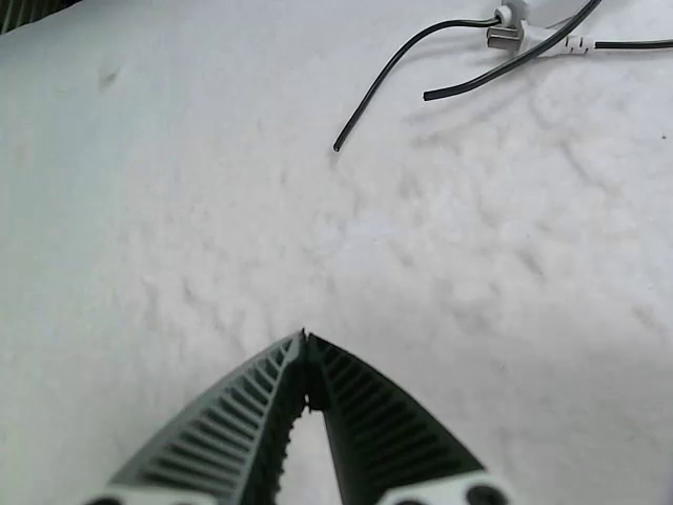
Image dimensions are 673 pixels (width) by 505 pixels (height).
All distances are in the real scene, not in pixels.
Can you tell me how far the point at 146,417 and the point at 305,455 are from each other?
8.0 centimetres

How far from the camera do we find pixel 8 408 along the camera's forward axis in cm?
24.6

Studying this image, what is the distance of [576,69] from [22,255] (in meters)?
0.325

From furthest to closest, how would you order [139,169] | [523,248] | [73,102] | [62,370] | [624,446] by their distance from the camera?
[73,102], [139,169], [62,370], [523,248], [624,446]

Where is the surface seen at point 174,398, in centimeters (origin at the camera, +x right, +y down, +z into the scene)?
(-7.6, 6.6, 22.0)

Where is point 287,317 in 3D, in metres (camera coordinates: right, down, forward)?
(-0.023, 0.029, 0.221)

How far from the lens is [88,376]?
24.0 centimetres

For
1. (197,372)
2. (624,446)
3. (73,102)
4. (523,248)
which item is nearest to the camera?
(624,446)

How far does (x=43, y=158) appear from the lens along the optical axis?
0.324m

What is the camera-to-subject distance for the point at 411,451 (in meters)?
0.087

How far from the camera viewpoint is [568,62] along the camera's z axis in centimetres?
23.4

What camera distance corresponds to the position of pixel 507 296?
0.644 feet

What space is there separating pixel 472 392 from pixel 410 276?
5.5 centimetres

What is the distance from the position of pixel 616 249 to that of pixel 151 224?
0.231m

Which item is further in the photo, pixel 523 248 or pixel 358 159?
pixel 358 159

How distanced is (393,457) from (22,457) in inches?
8.94

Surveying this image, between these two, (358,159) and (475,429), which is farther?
(358,159)

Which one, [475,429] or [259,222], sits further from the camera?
[259,222]

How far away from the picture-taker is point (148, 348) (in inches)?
9.27

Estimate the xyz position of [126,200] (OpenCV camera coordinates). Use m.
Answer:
(-0.125, -0.032, 0.283)

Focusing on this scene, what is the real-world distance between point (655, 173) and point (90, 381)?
0.907 feet

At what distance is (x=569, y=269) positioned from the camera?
0.635 feet

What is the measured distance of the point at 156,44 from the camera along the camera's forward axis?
1.113 feet
